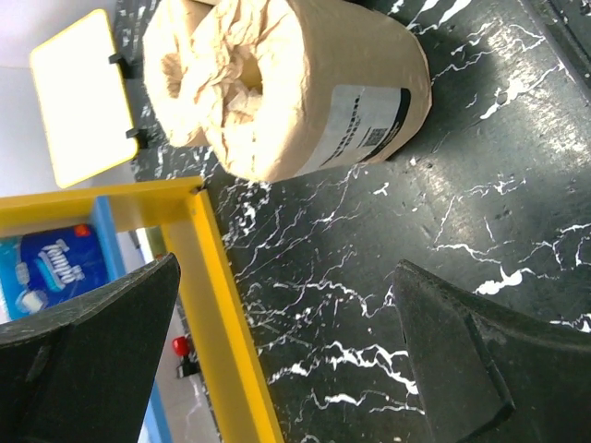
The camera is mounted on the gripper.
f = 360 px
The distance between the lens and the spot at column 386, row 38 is 20.7 centimeters.
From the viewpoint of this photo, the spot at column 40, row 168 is 74.2 centimeters away.
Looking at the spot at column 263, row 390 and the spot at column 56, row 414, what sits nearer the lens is the spot at column 56, row 414.
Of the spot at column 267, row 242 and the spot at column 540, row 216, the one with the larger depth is the spot at column 267, row 242.
